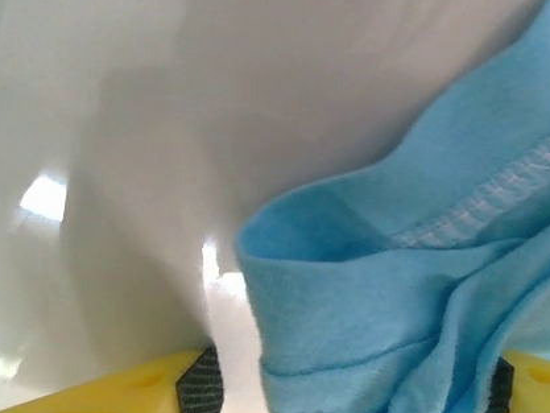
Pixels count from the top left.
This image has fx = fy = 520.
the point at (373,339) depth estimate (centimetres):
9.0
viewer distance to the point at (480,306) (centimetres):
8.8
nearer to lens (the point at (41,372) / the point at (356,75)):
point at (356,75)
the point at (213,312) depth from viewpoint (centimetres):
8.8
